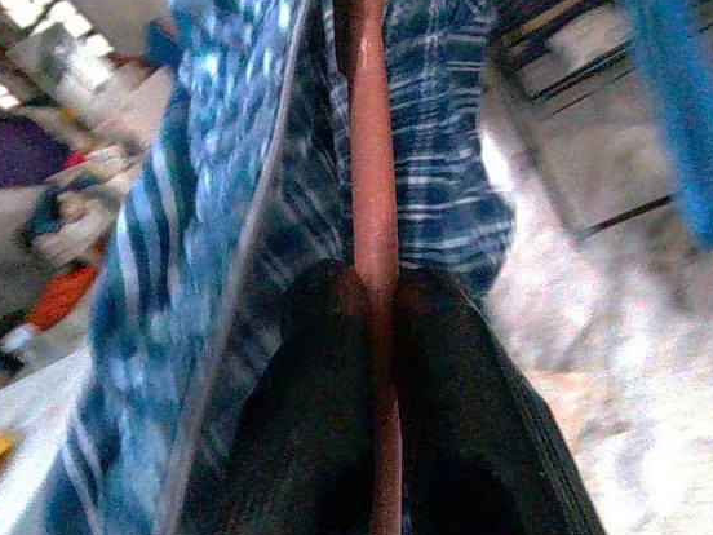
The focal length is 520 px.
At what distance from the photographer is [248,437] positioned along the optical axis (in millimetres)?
62

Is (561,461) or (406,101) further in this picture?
(406,101)

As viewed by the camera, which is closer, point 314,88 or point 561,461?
point 561,461

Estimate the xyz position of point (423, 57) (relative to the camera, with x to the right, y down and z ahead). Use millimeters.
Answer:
(16, -50, 126)

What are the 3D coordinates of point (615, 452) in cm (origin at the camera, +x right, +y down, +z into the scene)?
(43.9, 31.5, 90.8)

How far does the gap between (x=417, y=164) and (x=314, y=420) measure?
81mm

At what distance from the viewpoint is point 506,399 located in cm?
6.4

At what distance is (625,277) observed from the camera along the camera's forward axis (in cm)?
114.0

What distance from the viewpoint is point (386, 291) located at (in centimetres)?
9.4

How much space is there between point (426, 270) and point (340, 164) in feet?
0.12

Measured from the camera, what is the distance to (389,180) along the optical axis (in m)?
0.11

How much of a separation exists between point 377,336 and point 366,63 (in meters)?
0.06

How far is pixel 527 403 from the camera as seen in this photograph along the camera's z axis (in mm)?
65

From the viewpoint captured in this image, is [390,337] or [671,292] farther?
[671,292]

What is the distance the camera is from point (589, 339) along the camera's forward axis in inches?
42.60

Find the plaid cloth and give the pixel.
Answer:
[234, 158]

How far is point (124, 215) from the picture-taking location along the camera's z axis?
0.13 metres
